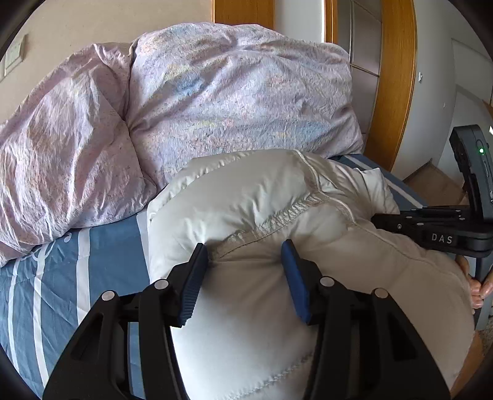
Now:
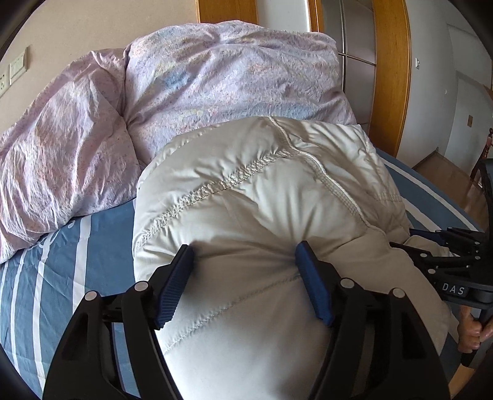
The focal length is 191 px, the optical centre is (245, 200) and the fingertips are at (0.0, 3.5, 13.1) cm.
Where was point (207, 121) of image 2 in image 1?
[221, 135]
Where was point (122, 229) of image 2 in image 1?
[126, 249]
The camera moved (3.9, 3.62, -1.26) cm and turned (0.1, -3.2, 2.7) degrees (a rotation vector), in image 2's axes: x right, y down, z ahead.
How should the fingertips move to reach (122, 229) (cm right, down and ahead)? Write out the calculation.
Match in image 1: (126, 249)
Lens distortion: too large to triangulate
Estimated depth ≈ 25.7 cm
Right of the camera ≈ -19.8 cm
Down from the camera ≈ 4.7 cm
Offset = (right, down, depth) − fingertips = (-19.8, 4.7, 25.7) − (0.0, 3.5, 13.1) = (-19.8, 1.2, 12.6) cm
Between the fingers? no
